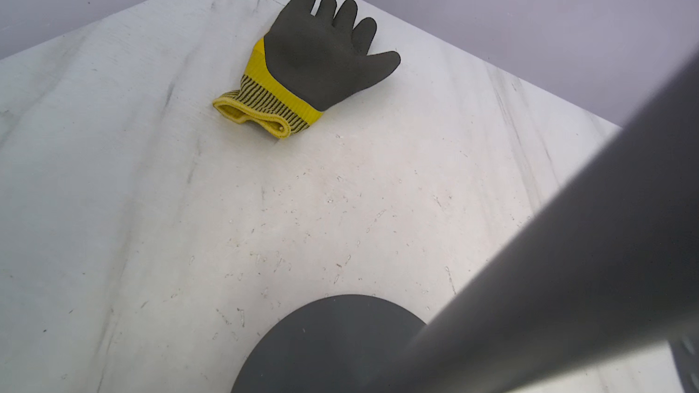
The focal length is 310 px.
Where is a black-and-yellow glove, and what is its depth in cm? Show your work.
Pixel: (311, 63)
Endpoints: (264, 36), (338, 102)
Size in the image = √((338 - 264)² + (102 - 36)²) = 99 px
Actual size ≈ 8.9 cm
Distance from the camera = focal length × actual size / size in the image = 310 × 8.9 / 99 = 27.9 cm
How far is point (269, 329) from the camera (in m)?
0.191
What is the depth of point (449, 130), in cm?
33.5
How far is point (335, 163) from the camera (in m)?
0.274
